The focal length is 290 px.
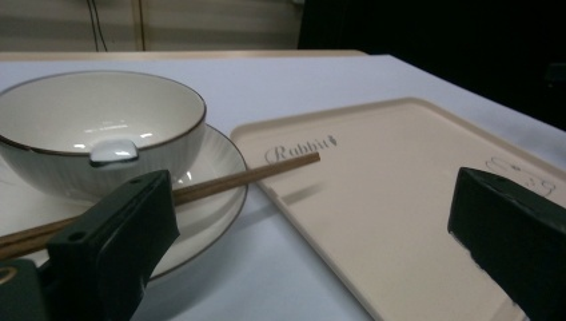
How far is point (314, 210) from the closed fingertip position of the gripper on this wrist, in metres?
0.133

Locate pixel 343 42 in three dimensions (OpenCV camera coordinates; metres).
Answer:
(0.290, -0.568, 1.384)

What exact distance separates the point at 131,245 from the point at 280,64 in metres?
0.506

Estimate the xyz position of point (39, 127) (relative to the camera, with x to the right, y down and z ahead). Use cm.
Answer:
(-15.7, -2.1, 18.5)

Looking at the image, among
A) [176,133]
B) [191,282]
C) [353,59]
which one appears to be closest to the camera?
[191,282]

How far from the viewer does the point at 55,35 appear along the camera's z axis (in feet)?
3.894

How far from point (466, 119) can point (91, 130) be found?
0.491 metres

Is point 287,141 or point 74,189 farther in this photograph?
point 287,141

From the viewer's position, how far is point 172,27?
1452 mm

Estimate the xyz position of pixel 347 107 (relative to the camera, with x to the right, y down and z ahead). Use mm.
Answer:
(89, -73, 399)

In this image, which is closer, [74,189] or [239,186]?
[74,189]

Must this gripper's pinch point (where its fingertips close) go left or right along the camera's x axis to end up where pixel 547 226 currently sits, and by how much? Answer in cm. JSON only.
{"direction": "right", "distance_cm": 4.6}

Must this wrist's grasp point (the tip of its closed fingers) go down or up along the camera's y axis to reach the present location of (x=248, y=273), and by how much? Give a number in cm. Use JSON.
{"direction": "down", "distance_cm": 6.5}

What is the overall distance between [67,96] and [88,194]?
93 mm

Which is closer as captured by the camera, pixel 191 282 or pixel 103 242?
pixel 103 242

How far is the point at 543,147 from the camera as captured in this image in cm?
44.9

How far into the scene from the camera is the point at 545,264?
0.201 feet

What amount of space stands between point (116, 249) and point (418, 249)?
0.740 feet

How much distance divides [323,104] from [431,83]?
34.1 centimetres

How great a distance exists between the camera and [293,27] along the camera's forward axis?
6.090 feet

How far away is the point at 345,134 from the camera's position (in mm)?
356

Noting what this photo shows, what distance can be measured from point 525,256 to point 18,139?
0.233m

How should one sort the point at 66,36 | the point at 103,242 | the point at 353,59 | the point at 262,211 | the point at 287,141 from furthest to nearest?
the point at 66,36 → the point at 353,59 → the point at 287,141 → the point at 262,211 → the point at 103,242

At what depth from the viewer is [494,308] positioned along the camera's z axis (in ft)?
0.653

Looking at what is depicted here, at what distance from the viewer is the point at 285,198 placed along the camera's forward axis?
24.6cm

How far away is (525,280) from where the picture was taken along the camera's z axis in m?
0.066

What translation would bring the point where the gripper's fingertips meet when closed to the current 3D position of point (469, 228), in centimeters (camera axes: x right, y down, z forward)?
(4.3, 1.2, -3.2)
